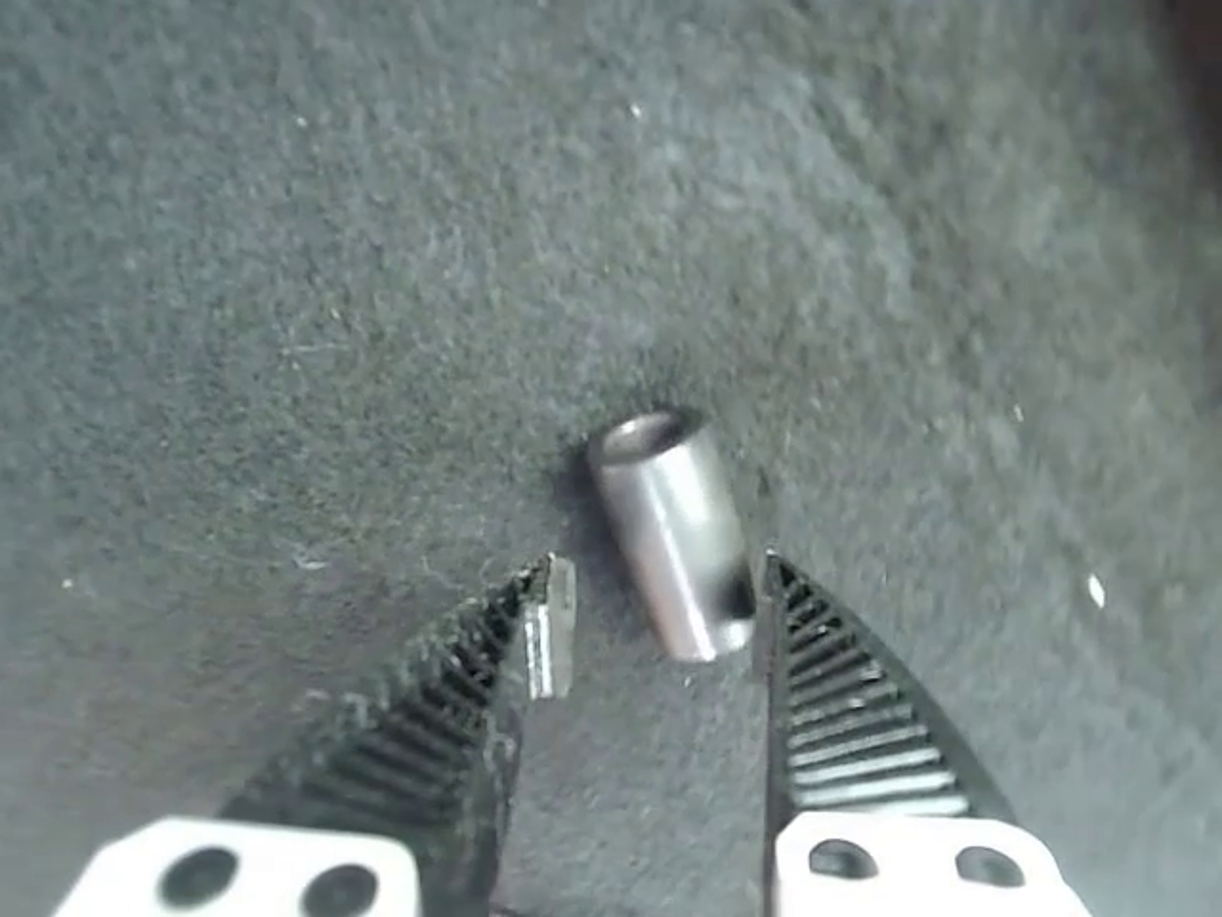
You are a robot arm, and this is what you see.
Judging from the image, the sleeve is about 38 mm long.
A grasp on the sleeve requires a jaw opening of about 18 mm.
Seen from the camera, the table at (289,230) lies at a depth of 120 mm.
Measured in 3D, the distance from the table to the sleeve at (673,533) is 68 mm.
